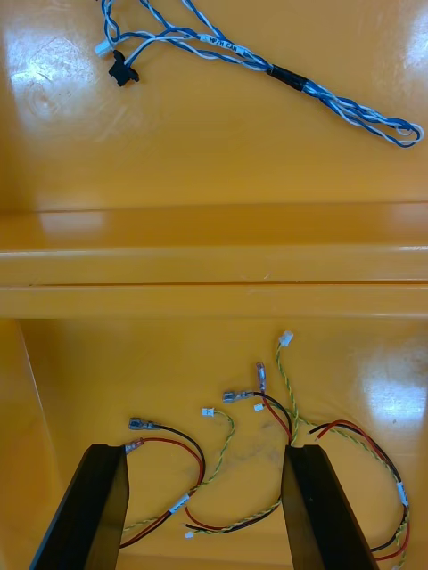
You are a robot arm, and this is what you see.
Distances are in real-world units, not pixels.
the point at (x=282, y=305)–the point at (x=106, y=441) distance = 19.1cm
farther target (the point at (x=106, y=441), the point at (x=76, y=134)) = the point at (x=106, y=441)
farther one between the point at (x=212, y=449) and the point at (x=246, y=28) = the point at (x=212, y=449)
